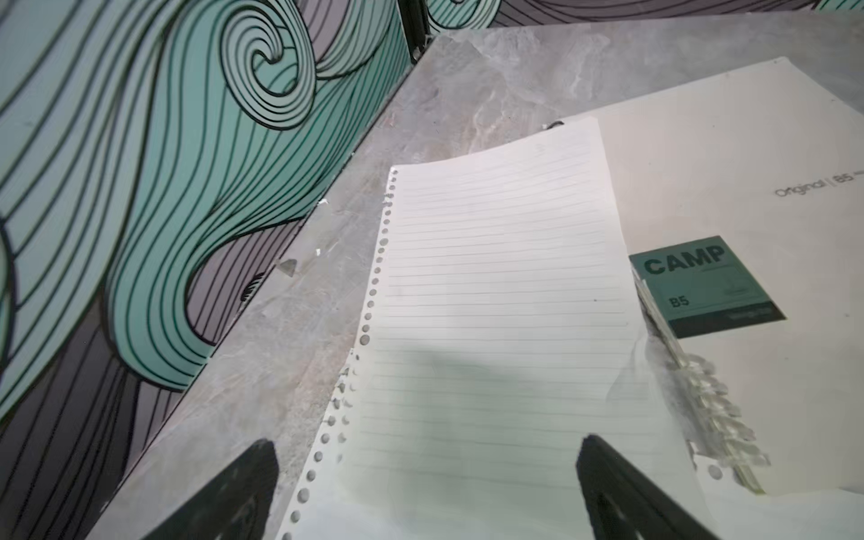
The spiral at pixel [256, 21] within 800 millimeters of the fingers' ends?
yep

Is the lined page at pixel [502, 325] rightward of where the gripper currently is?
yep

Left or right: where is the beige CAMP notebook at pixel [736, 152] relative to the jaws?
right

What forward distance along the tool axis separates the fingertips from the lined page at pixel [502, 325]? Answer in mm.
99 millimeters

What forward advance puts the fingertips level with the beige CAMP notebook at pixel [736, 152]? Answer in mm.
169 millimeters

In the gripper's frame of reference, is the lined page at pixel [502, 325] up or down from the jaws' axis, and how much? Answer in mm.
down: 27 millimeters

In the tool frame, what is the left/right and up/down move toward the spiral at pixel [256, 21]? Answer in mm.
left: 152 millimeters, up: 156 millimeters

